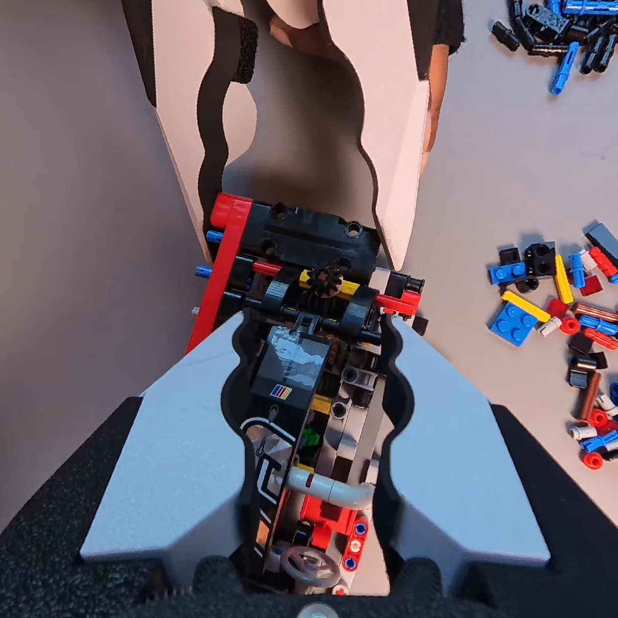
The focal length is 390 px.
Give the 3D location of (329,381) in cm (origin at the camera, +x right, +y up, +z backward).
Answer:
(0.8, -3.0, -15.4)

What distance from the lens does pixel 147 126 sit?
23.9 centimetres

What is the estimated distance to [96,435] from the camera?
0.082m

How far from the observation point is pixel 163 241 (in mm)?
226

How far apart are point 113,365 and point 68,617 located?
184mm

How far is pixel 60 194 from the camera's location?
0.241m

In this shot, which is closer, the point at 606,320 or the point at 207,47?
the point at 207,47

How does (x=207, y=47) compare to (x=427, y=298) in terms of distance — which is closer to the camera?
(x=207, y=47)

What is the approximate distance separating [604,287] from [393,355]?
140 millimetres

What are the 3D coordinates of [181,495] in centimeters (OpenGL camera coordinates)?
(-2.3, -3.4, -6.8)

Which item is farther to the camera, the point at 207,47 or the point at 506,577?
the point at 207,47

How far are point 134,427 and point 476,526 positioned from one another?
0.070m

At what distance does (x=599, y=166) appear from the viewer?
0.639ft

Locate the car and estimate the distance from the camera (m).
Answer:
(293, 371), 0.137 m

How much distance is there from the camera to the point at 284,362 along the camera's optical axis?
138 millimetres

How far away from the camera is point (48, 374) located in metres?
0.224

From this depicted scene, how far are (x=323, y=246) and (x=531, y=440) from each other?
11.0 cm

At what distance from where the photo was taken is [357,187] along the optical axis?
0.213 metres
